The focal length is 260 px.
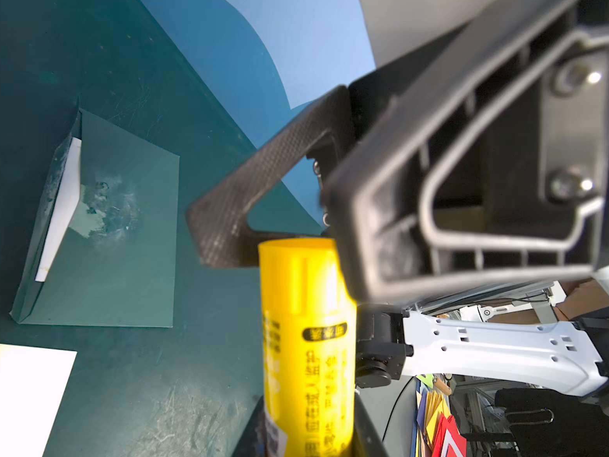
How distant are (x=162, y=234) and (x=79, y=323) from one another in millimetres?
108

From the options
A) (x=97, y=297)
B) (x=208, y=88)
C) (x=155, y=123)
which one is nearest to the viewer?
(x=97, y=297)

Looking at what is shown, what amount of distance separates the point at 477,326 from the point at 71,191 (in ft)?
1.512

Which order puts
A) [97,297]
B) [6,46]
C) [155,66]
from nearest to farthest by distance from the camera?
[97,297] < [6,46] < [155,66]

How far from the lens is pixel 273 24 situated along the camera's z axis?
43.1cm

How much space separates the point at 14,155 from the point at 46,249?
0.081 metres

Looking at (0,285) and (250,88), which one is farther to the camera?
(250,88)

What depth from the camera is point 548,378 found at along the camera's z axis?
275 millimetres

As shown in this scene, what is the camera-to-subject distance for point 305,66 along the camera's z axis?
0.455m

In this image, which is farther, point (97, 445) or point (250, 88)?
point (250, 88)

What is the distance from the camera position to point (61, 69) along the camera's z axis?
11.22 inches

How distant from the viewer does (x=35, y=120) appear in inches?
9.80

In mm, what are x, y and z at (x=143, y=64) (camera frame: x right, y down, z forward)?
(-218, -207, 371)

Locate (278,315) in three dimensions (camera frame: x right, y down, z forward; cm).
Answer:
(-0.7, 2.1, 6.5)

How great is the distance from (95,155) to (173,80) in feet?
0.610

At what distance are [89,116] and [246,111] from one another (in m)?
0.252

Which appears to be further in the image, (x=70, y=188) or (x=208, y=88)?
(x=208, y=88)

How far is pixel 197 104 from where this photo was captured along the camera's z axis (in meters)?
0.420

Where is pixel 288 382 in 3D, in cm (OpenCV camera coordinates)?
(-0.4, 3.7, 6.5)

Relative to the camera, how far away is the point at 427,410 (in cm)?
55.0

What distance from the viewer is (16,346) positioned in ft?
0.594

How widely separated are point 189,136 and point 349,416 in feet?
1.301

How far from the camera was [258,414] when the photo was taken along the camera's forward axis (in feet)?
0.252
